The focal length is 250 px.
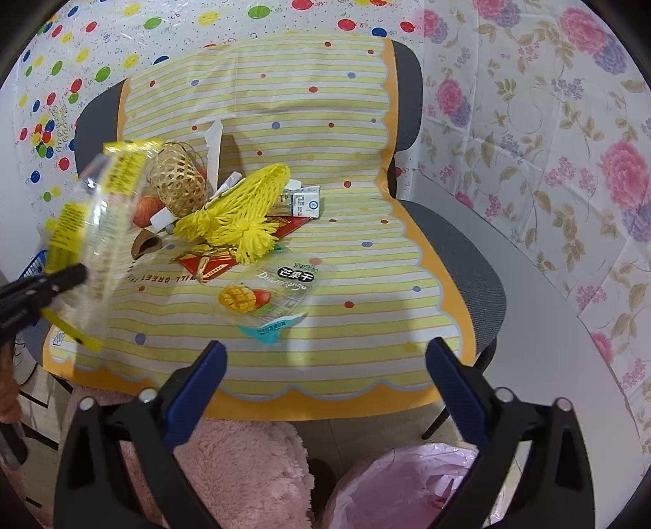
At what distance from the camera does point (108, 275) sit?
0.159m

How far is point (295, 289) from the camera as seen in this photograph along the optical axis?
0.254 metres

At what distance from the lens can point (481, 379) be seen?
7.1 centimetres

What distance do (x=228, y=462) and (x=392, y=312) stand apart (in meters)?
0.214

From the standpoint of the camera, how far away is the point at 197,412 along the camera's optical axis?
0.073 metres

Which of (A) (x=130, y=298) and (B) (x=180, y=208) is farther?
(B) (x=180, y=208)

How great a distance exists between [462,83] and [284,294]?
657mm

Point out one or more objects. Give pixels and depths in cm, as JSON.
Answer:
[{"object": "striped mat", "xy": [366, 264], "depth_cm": 30.3}]

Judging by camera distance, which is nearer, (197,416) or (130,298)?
(197,416)

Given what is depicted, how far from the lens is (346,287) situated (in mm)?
275

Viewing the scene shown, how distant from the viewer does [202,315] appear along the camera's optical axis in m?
0.235

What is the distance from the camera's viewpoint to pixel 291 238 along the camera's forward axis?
352 mm

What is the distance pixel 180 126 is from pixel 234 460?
0.512 meters

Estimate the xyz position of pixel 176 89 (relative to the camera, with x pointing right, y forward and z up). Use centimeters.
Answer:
(-28.0, 31.3, 35.0)

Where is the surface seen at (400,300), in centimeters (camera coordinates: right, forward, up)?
(8.0, 25.6, -2.7)

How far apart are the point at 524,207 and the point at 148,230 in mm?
769

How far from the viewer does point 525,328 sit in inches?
16.73

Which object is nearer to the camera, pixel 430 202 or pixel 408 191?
pixel 430 202
